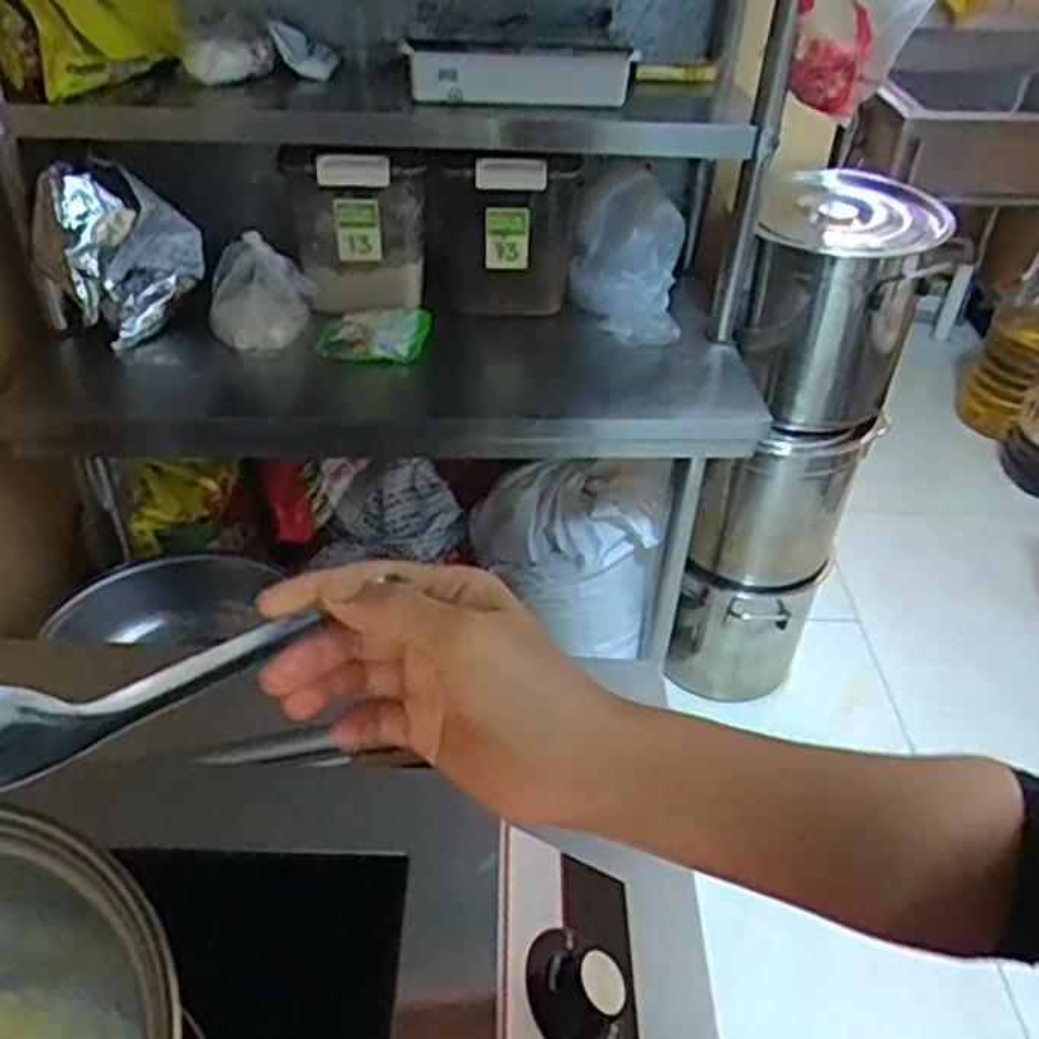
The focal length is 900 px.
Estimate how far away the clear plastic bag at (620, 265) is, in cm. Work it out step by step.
Endpoints: (634, 163), (622, 343)
Actual size ≈ 27.0 cm
Size in the image = sqrt((634 - 622)^2 + (343 - 163)^2) = 180 px
Distance from the camera = focal length * actual size / size in the image = 900 * 27.0 / 180 = 135.0 cm
